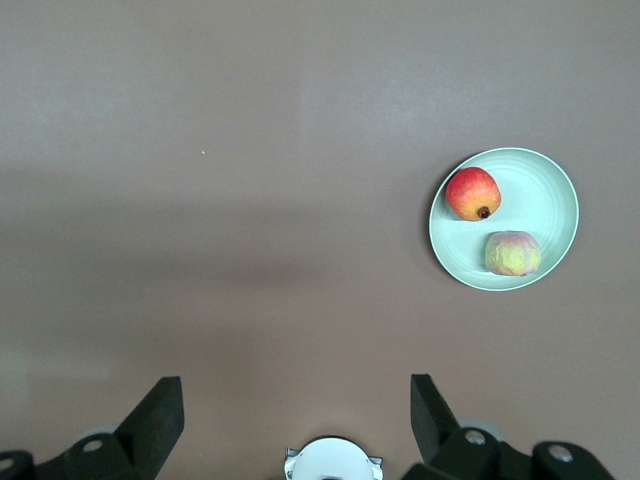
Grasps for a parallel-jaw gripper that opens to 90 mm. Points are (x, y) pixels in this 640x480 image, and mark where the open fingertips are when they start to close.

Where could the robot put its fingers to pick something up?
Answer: [[509, 230], [515, 277]]

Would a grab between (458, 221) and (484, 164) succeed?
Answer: Yes

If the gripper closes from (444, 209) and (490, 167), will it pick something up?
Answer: Yes

